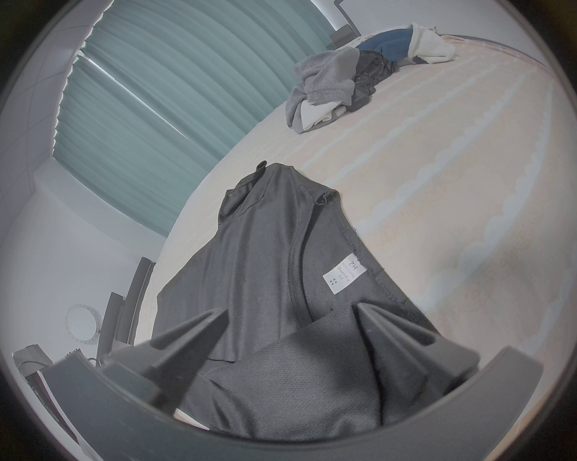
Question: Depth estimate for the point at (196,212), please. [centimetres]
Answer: roughly 66.2 centimetres

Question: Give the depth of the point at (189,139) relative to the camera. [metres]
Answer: roughly 1.270 metres

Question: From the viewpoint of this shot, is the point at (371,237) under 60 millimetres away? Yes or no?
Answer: no

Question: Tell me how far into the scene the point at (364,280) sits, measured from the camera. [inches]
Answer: roughly 4.1 inches

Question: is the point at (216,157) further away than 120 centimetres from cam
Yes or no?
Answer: yes

